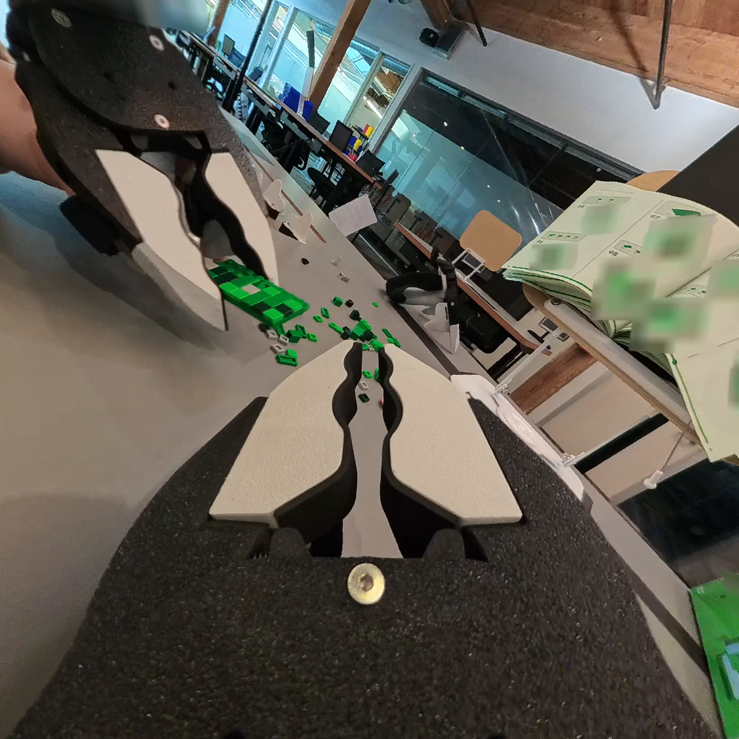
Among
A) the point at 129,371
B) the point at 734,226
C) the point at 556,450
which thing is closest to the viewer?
the point at 129,371

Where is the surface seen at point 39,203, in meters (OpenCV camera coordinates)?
(-0.216, -0.109, 0.203)

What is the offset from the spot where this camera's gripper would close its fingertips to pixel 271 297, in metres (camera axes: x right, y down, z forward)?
(-0.057, -0.032, 0.035)

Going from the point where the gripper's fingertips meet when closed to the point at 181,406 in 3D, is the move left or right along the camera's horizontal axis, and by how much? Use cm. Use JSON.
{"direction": "left", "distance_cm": 9.8}

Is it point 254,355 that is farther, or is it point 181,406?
point 254,355

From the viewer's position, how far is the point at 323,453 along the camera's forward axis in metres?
0.076

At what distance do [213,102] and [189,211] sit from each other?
0.062m

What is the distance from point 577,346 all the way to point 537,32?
4.000m

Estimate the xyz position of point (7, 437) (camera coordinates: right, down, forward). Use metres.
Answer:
(-0.130, 0.024, 0.111)

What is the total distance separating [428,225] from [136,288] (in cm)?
510.6

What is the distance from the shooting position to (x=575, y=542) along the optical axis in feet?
0.193

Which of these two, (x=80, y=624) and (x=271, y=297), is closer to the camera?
(x=80, y=624)

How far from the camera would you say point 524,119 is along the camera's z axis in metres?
3.808

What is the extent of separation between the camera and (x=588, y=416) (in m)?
3.248

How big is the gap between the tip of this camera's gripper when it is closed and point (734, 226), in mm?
476

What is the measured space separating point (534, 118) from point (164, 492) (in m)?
5.084

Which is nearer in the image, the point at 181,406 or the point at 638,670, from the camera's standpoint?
the point at 638,670

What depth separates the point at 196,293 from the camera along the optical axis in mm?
164

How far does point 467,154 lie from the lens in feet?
14.140

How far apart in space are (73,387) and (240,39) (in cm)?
709.2

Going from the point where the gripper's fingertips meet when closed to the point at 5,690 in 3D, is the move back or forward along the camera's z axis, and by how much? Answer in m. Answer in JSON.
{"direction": "back", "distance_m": 0.066}

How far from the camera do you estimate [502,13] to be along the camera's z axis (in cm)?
380.5

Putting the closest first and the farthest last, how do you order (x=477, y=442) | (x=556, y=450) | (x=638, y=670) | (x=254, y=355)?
(x=638, y=670) → (x=477, y=442) → (x=254, y=355) → (x=556, y=450)

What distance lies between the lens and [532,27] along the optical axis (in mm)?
3598

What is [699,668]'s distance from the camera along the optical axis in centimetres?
29.0

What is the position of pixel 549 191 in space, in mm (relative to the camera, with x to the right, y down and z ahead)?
(2146, -2118, 3689)

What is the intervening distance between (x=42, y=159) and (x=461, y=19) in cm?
628.0
